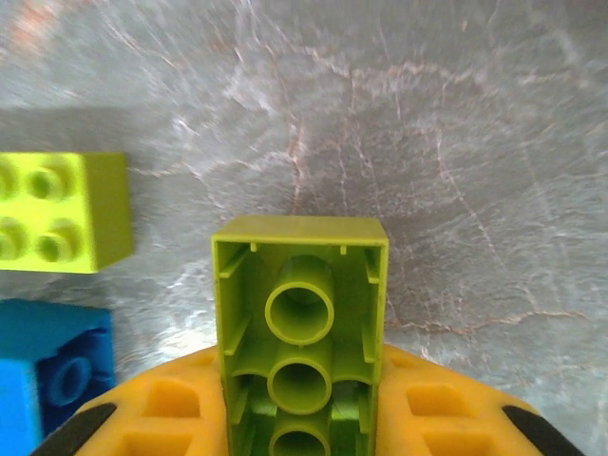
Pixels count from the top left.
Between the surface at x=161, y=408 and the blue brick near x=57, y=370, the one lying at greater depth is the blue brick near x=57, y=370.
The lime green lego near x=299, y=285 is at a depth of 6.7cm.
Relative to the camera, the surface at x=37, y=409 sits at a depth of 9.4cm.
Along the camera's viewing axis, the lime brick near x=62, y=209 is 9.4cm out.
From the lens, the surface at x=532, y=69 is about 9.1cm away.
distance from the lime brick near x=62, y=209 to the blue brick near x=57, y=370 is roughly 4.6cm
